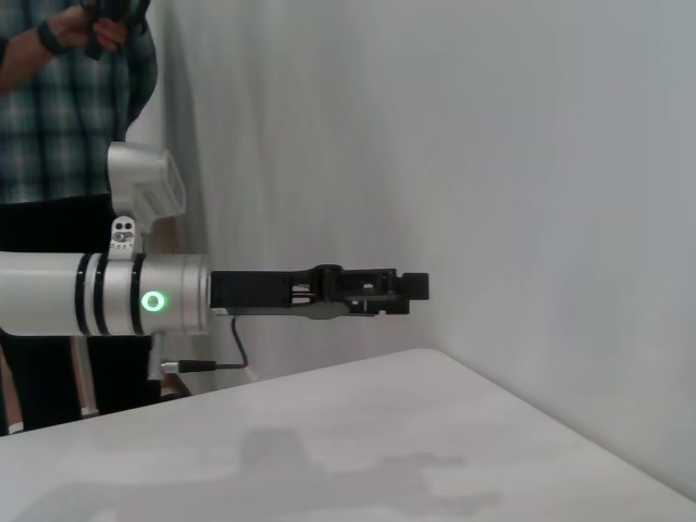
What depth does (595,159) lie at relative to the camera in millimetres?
607

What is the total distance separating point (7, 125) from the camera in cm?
118.8

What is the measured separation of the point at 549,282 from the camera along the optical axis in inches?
26.77

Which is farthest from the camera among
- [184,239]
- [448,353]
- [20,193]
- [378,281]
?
[184,239]

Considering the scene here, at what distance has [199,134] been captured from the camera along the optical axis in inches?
68.98

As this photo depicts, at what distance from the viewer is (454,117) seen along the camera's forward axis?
78.3 cm

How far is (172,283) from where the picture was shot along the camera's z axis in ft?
1.36

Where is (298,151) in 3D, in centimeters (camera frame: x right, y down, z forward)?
(-10.4, -20.2, 120.0)

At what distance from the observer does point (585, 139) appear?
61.3cm

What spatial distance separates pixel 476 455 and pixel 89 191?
3.176ft

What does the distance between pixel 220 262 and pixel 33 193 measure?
583mm

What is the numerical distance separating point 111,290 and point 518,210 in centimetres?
44.6

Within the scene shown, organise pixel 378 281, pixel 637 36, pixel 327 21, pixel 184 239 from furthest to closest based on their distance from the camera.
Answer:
pixel 184 239, pixel 327 21, pixel 637 36, pixel 378 281

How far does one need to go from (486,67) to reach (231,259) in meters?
1.07

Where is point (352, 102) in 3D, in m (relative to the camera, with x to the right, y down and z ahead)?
(-0.004, -0.242, 0.997)

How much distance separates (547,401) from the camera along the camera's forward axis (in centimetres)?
70.9

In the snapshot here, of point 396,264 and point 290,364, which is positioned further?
point 290,364

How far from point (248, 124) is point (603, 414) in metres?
1.01

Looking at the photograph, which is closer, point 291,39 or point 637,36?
point 637,36

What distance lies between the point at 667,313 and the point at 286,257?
865 mm

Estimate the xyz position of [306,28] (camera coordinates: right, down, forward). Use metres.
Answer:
(-0.082, -0.390, 1.104)

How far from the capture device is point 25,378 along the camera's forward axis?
4.278 feet

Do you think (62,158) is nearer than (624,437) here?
No
